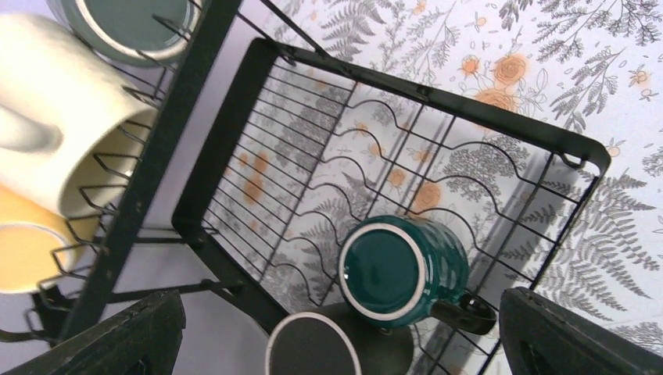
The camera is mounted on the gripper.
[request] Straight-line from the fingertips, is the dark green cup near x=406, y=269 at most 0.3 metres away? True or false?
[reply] True
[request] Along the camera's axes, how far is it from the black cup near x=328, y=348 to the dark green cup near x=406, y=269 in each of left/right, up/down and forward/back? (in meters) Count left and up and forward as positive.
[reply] (-0.055, 0.054, 0.003)
